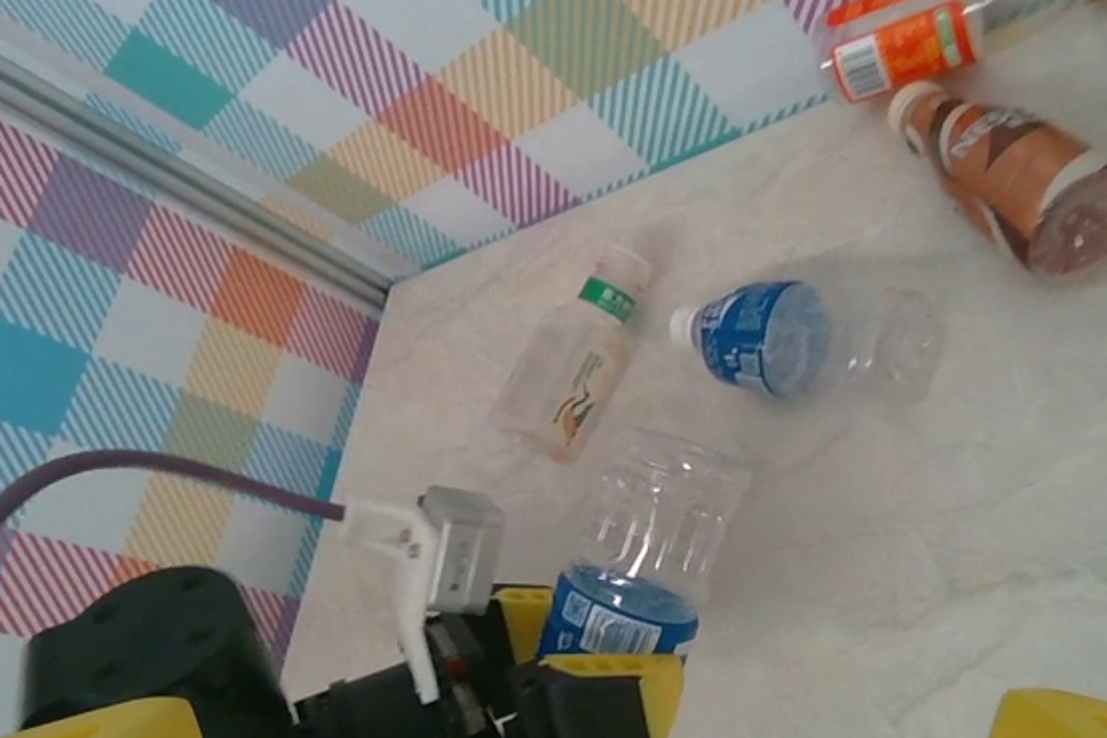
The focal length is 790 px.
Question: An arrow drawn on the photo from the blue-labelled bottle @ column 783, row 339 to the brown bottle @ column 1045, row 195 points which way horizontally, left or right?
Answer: right

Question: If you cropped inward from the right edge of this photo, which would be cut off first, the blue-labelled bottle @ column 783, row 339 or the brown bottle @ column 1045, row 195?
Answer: the brown bottle

